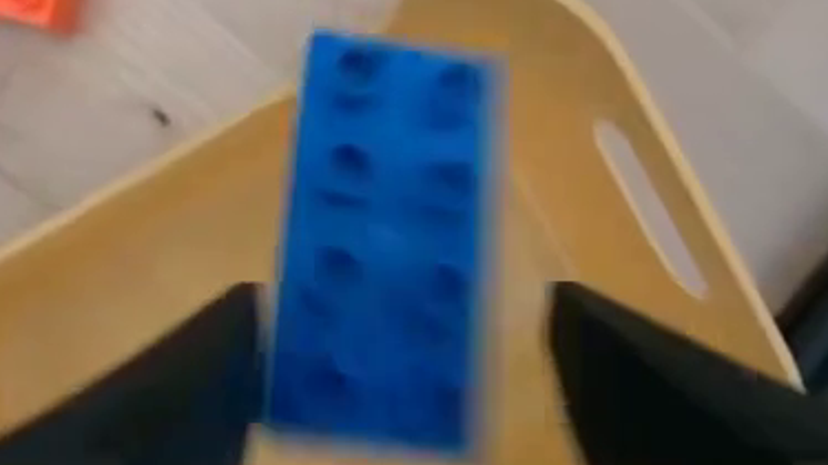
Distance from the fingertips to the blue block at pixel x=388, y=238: 1.4 centimeters.
